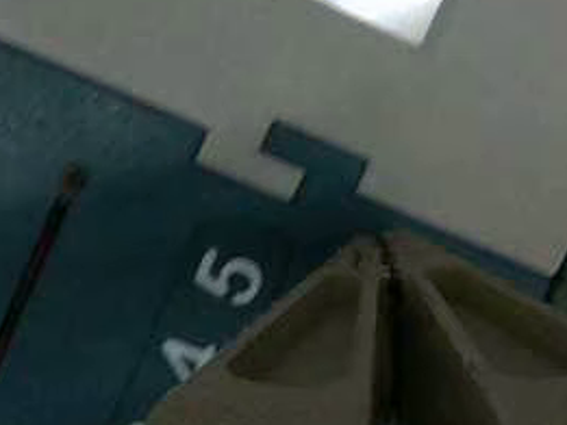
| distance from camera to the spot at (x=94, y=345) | 14.7 centimeters |
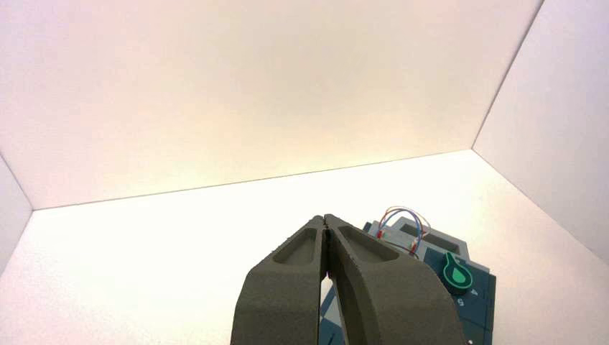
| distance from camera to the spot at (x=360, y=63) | 64.3 centimeters |
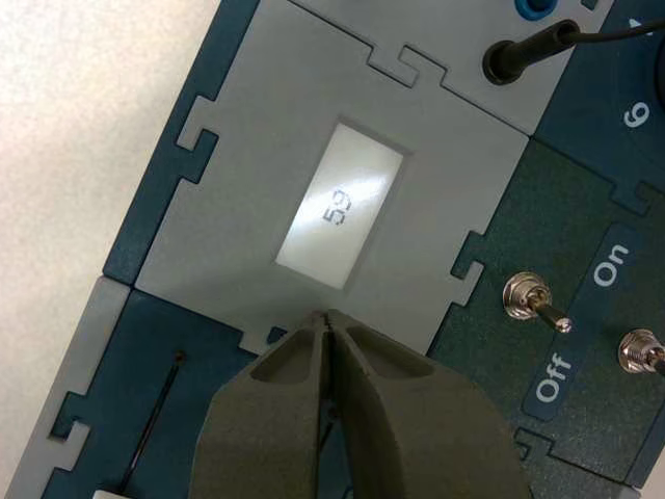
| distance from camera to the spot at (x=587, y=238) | 16.8 centimeters |
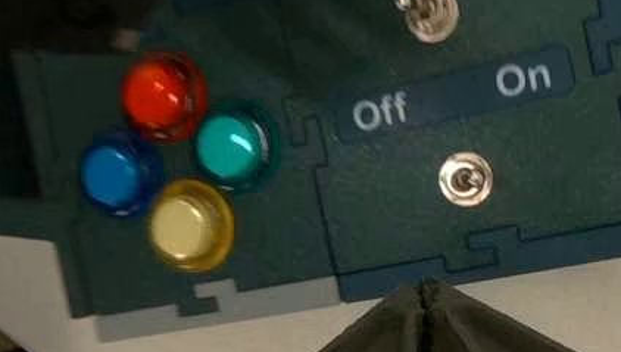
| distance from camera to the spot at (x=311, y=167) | 21.3 centimeters |
